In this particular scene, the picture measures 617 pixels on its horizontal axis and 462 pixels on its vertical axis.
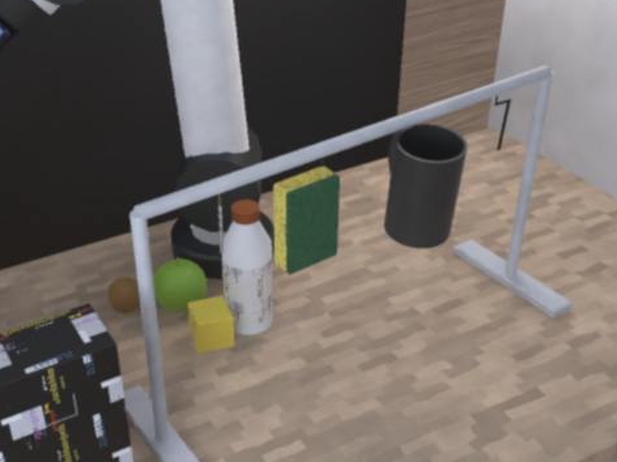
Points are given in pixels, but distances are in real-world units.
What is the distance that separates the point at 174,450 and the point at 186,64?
413 millimetres

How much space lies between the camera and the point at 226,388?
91.9 cm

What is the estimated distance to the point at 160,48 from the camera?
135.7 cm

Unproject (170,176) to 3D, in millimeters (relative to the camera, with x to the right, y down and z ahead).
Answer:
(-237, -93, 1485)

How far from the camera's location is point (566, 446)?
866 millimetres

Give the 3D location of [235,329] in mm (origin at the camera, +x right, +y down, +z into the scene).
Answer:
(-83, 113, 992)

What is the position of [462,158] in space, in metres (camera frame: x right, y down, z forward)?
(0.139, -0.066, 0.816)

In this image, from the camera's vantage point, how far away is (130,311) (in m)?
1.006

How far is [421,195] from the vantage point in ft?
2.714

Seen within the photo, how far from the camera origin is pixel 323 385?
92.7 centimetres

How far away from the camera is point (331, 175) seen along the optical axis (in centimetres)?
78.9

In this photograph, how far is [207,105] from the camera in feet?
3.194

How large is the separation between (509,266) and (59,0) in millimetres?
610

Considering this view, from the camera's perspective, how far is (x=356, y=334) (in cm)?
99.7
